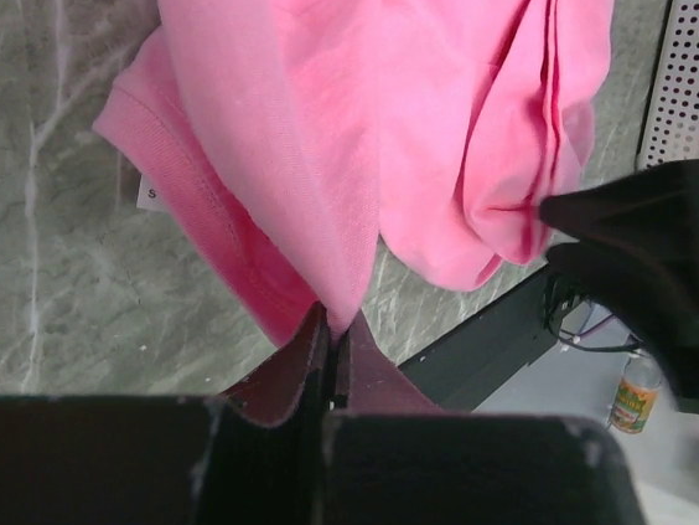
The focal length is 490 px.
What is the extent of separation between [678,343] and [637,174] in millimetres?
91

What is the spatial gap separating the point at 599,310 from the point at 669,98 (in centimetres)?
28.3

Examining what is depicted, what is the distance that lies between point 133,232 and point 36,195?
39 millimetres

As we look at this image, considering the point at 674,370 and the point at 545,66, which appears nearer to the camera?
the point at 674,370

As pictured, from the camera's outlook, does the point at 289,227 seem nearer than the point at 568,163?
Yes

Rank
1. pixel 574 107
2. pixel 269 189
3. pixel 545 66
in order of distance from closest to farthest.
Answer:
pixel 269 189 < pixel 545 66 < pixel 574 107

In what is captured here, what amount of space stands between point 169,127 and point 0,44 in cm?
5.7

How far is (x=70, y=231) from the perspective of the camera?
19.1 cm

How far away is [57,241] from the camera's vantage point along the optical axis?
18.9 cm

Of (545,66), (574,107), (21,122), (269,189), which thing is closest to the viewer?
(269,189)

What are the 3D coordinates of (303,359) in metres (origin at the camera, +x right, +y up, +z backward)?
(-0.009, -0.020, -0.099)

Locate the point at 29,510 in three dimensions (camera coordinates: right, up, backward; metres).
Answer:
(-0.020, -0.015, -0.030)

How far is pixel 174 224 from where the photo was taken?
0.218m

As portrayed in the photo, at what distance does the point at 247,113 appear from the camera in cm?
14.2

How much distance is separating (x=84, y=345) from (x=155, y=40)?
0.129m

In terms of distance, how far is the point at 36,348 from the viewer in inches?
7.80

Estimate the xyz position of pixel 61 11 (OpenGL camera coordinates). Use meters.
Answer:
(-0.098, 0.085, -0.164)

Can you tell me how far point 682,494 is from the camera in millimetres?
1011

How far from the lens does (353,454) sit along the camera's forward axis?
0.104 ft

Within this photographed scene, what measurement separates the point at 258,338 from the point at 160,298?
0.217ft

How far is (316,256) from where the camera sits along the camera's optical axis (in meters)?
0.144

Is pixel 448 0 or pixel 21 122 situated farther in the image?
pixel 448 0

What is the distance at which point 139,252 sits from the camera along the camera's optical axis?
0.696 ft
